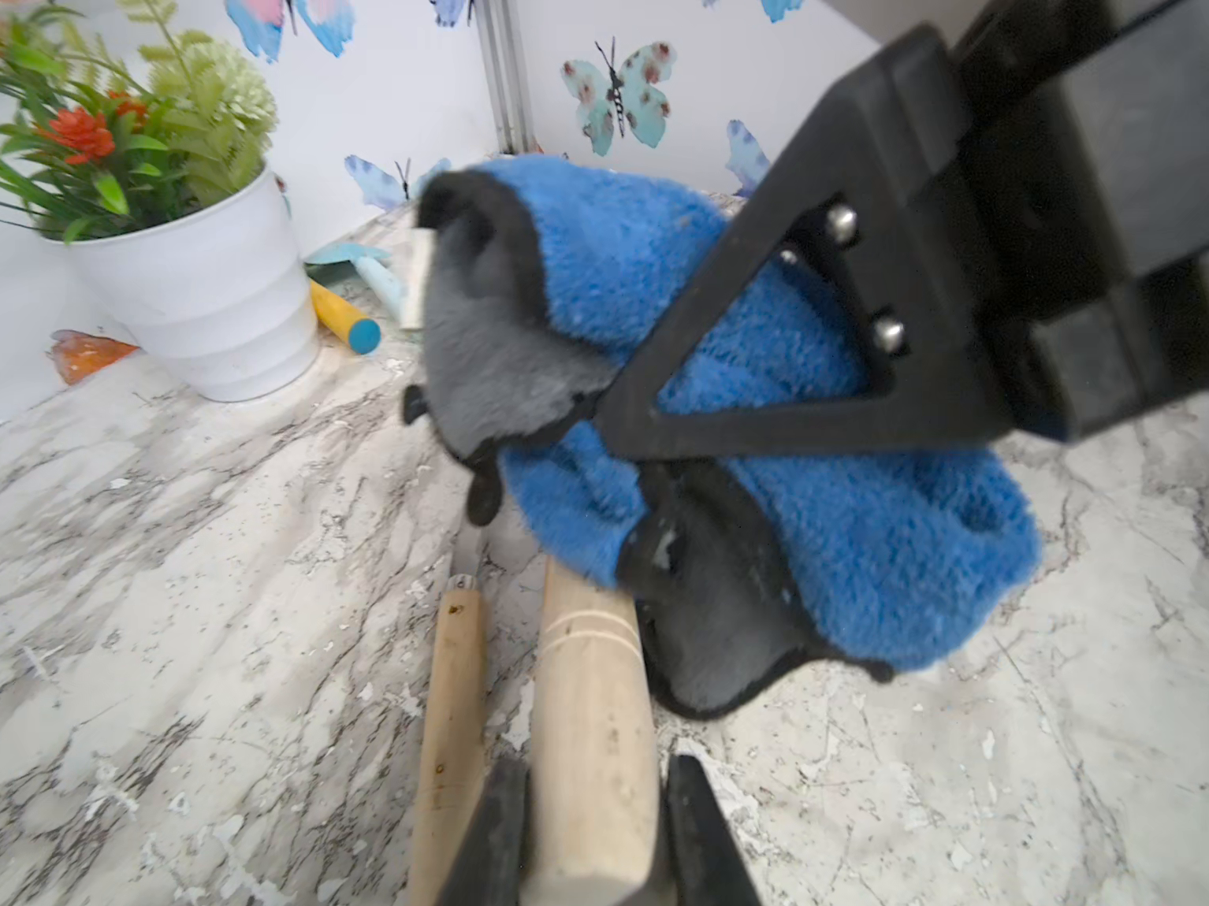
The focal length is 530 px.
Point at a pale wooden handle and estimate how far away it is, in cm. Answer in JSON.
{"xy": [593, 782], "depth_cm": 7.5}
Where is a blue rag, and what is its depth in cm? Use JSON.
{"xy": [908, 533], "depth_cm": 9.9}
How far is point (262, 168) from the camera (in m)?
0.33
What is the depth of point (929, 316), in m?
0.08
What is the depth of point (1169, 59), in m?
0.05
